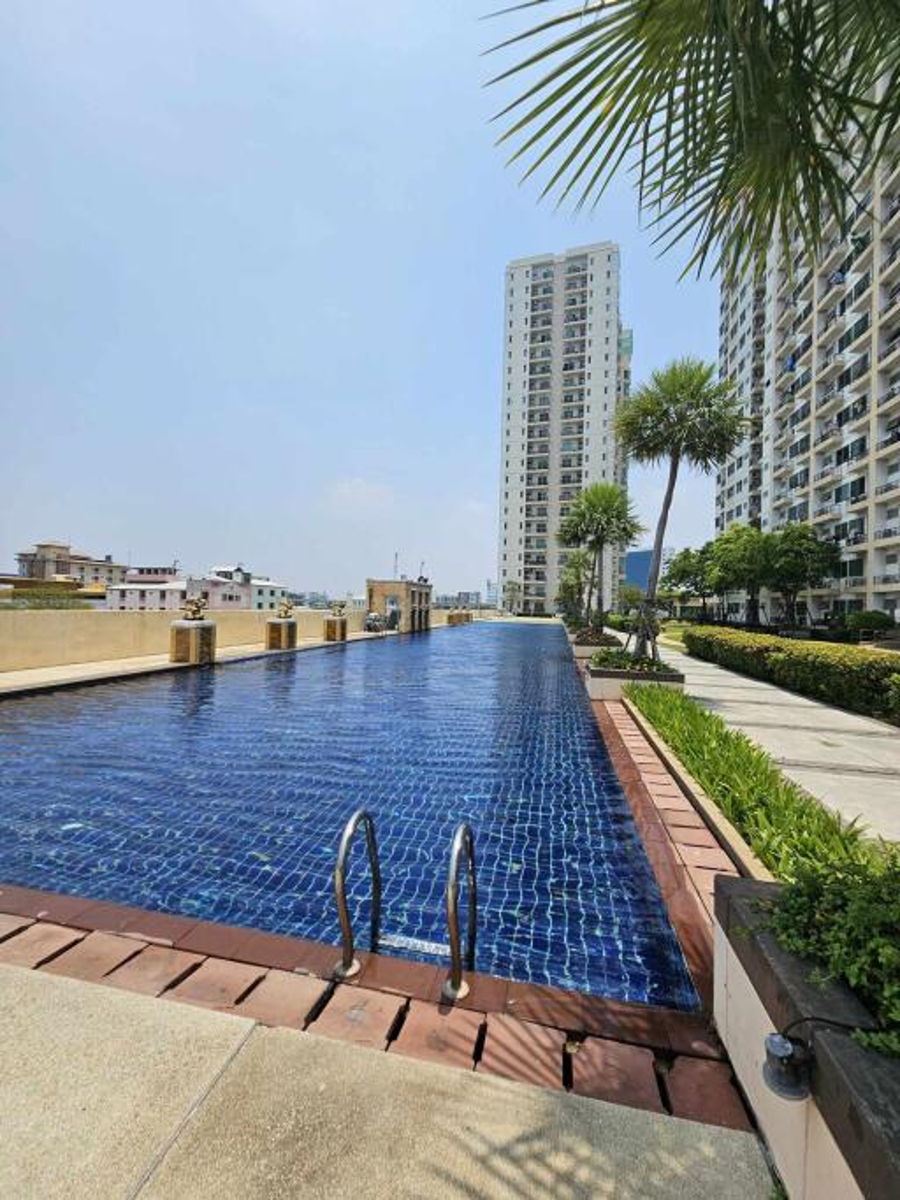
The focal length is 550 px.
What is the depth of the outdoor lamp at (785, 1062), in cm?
150.0
